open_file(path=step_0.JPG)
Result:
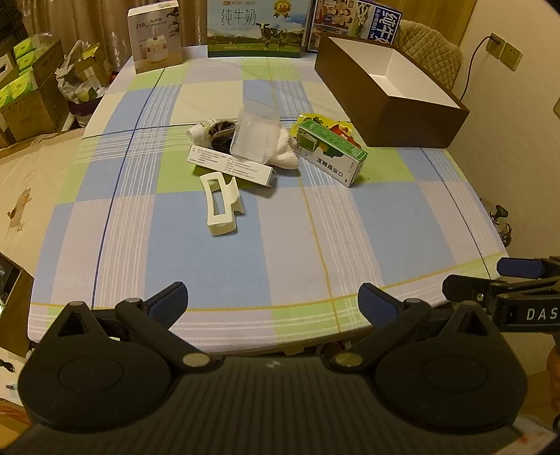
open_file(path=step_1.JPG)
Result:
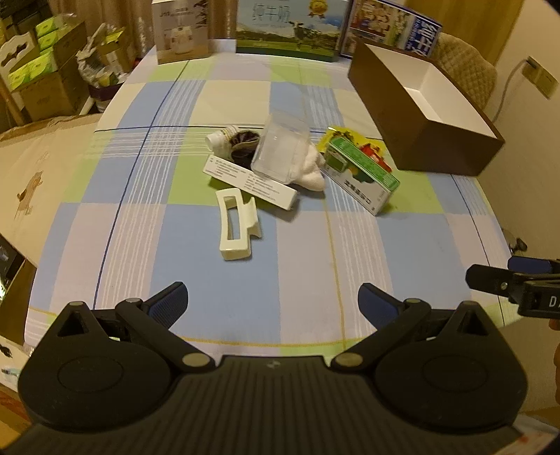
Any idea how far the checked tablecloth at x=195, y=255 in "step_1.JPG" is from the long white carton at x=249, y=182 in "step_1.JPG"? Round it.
0.11 m.
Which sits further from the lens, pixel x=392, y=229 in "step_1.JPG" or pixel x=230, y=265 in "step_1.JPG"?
Pixel x=392, y=229 in "step_1.JPG".
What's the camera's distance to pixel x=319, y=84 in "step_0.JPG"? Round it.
0.58 m.
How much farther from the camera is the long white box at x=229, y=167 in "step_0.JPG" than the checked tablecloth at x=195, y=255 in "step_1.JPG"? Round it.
0.05 m.
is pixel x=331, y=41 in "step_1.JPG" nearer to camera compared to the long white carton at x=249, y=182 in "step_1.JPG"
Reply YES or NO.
NO.
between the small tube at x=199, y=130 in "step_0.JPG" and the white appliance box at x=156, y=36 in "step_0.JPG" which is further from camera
The white appliance box.
